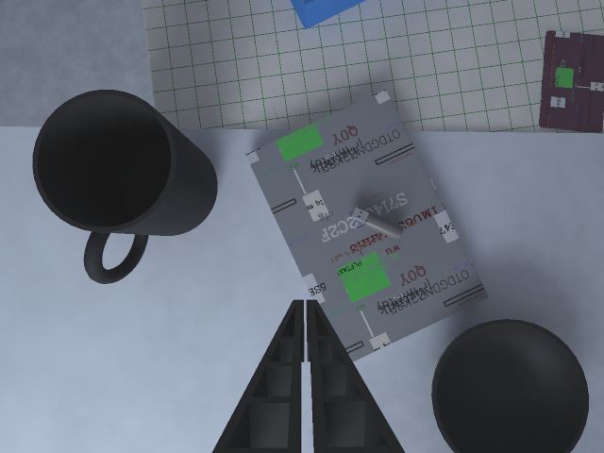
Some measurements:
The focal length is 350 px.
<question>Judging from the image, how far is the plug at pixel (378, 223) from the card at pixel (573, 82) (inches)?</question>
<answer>About 8.4 inches</answer>
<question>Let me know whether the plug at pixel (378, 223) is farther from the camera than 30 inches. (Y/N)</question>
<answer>N</answer>
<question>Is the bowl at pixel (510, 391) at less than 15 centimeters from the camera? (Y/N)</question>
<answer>N</answer>
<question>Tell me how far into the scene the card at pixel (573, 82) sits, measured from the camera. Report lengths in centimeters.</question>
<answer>About 30.5 centimeters</answer>
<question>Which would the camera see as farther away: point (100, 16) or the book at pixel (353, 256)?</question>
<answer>Point (100, 16)</answer>
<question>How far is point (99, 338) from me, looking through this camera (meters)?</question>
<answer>About 0.296 meters</answer>
